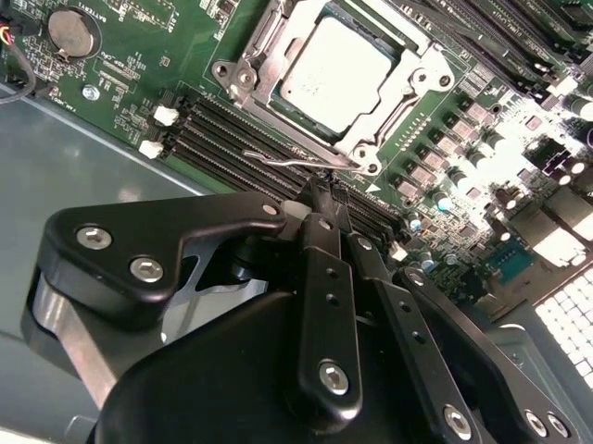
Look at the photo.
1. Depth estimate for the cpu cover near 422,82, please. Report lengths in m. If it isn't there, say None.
About 0.174 meters.
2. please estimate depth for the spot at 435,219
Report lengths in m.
About 0.221 meters.
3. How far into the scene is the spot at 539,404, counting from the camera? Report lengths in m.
About 0.084 meters.
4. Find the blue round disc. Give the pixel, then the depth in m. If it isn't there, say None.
None
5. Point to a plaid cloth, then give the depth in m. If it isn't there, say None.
None
